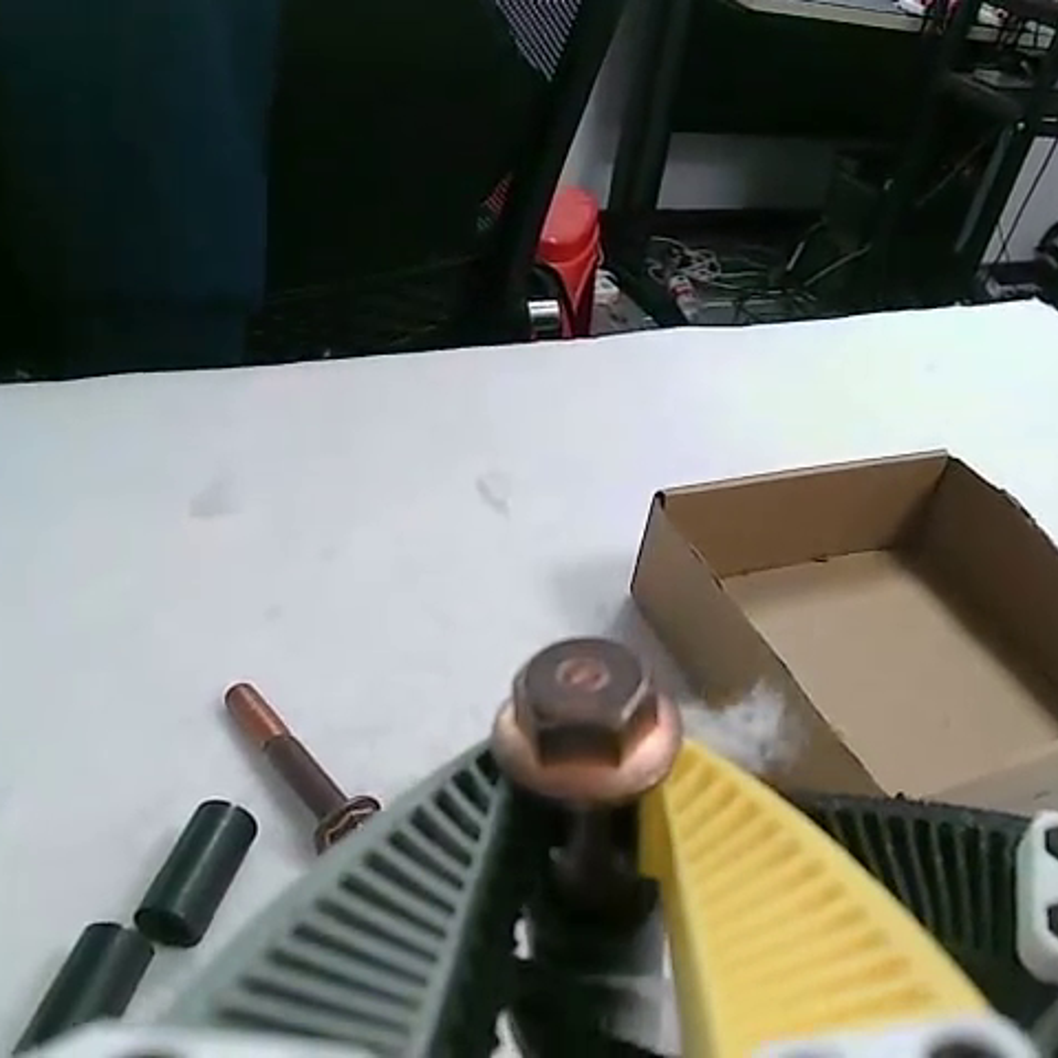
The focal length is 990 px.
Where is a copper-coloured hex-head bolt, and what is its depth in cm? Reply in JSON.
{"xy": [585, 737], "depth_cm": 9.8}
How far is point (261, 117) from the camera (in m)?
0.446
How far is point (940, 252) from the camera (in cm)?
219.3
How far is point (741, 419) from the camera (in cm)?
50.8
